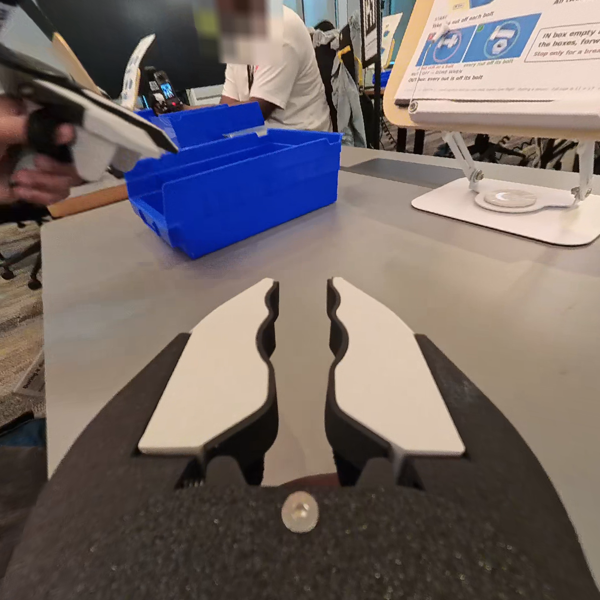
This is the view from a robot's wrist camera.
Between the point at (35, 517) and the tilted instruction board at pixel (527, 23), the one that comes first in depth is the point at (35, 517).
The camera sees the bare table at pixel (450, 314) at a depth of 26.3 centimeters.
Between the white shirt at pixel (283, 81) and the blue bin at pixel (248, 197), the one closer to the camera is the blue bin.
